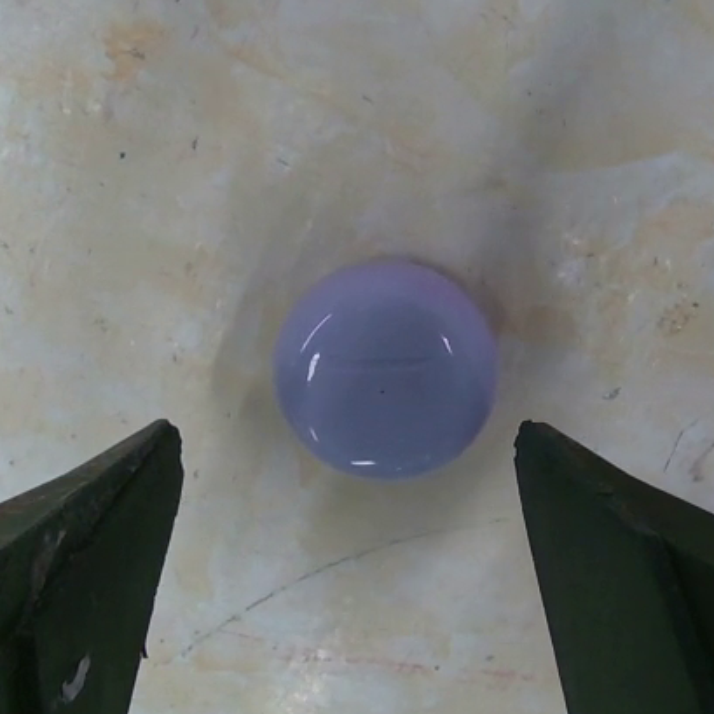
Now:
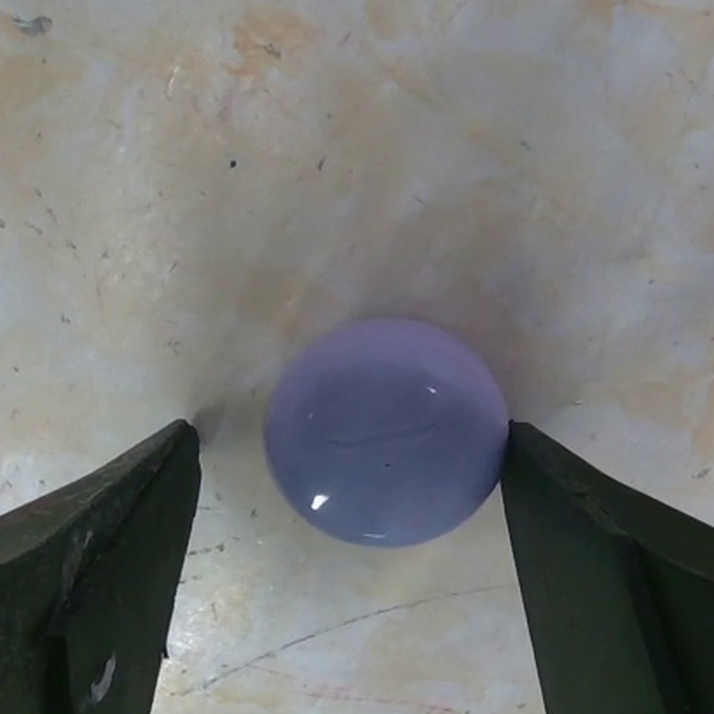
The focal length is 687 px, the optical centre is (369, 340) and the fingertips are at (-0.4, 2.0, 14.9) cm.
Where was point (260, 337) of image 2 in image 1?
[173, 306]
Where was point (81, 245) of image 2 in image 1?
[12, 244]
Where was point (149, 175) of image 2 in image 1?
[57, 175]
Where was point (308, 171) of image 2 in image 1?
[185, 152]
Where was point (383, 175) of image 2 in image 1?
[248, 145]
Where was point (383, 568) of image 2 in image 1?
[321, 521]
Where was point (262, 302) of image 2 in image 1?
[168, 274]
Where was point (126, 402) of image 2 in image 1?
[70, 380]
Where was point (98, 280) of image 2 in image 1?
[30, 272]
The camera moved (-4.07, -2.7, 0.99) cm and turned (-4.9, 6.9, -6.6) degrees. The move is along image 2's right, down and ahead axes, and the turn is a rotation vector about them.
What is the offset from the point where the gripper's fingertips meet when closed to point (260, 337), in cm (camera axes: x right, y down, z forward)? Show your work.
Same point in image 1: (173, 306)
Lens distortion: small
Corrected for the turn = (173, 306) rotated by (4.9, -6.9, 6.6) degrees = (87, 215)
Parallax in x = 87 − 260 = -173 px
Pixels from centre = 87 − 369 = -282 px
Depth = (focal length × move right − pixels from centre × move ahead) ÷ parallax = (687 × (-4.07) − (-282) × 0.99) ÷ (-173) = (-2796.09 − (-279.18)) ÷ (-173) = -2516.91 ÷ (-173) = 14.5 cm
Right of the camera = (x − centre x) × depth ÷ focal length = (260 − 369) × 14.5 ÷ 687 = -2.3 cm
Down from the camera = (y − centre y) × depth ÷ focal length = (337 − 340) × 14.5 ÷ 687 = -0.1 cm
Offset = (right, down, depth) − fingertips = (-2.3, -0.1, 14.5) − (-0.4, 2.0, 14.9) = (-1.9, -2.1, -0.4) cm
Would the fingertips close on that exact spot? maybe
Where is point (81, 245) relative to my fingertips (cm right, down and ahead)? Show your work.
Same point in image 1: (12, 244)
Lens distortion: small
Corrected for the turn = (12, 244) rotated by (4.9, -6.9, 6.6) degrees = (-90, 124)
Parallax in x = -90 − 81 = -171 px
Pixels from centre = -90 − 369 = -459 px
Depth = (focal length × move right − pixels from centre × move ahead) ÷ parallax = (687 × (-4.07) − (-459) × 0.99) ÷ (-171) = (-2796.09 − (-454.41)) ÷ (-171) = -2341.68 ÷ (-171) = 13.7 cm
Right of the camera = (x − centre x) × depth ÷ focal length = (81 − 369) × 13.7 ÷ 687 = -5.7 cm
Down from the camera = (y − centre y) × depth ÷ focal length = (245 − 340) × 13.7 ÷ 687 = -1.9 cm
Offset = (right, down, depth) − fingertips = (-5.7, -1.9, 13.7) − (-0.4, 2.0, 14.9) = (-5.3, -3.9, -1.2) cm
Would the fingertips close on that exact spot? no
